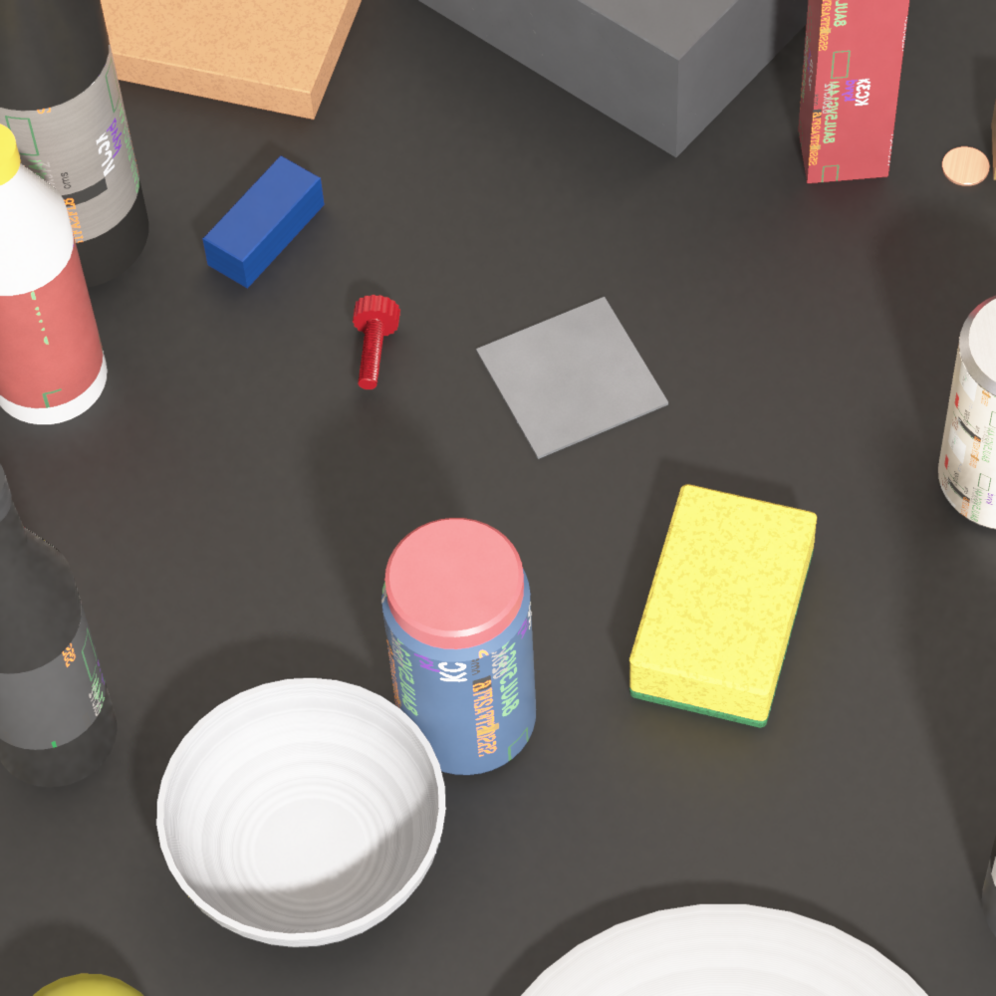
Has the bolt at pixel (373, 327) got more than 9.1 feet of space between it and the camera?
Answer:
no
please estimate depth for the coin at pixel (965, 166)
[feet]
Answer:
5.4 feet
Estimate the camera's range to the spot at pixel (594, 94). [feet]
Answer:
5.5 feet
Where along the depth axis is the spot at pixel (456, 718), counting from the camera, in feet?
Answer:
4.6 feet
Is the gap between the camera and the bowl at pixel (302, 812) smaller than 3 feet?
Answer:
no
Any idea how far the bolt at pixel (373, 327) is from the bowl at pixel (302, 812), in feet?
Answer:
0.9 feet
